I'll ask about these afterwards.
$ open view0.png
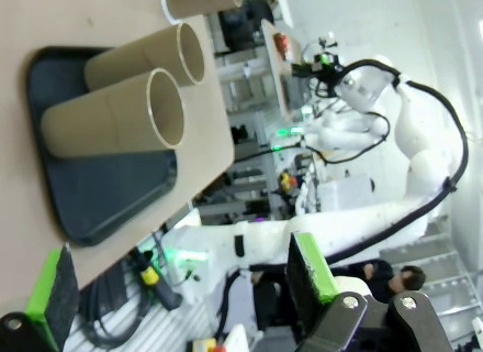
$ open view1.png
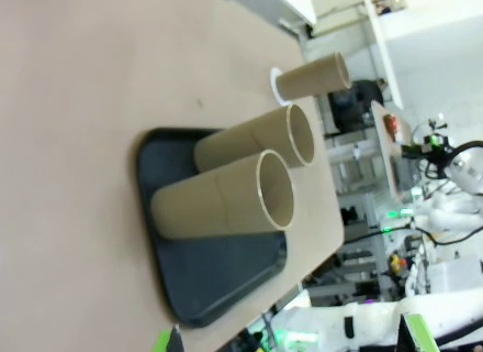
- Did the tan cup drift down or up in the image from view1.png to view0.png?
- Up
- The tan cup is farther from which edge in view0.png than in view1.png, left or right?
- Right
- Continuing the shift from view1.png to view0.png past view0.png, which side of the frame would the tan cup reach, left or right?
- Left
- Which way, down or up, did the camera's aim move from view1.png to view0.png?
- Down
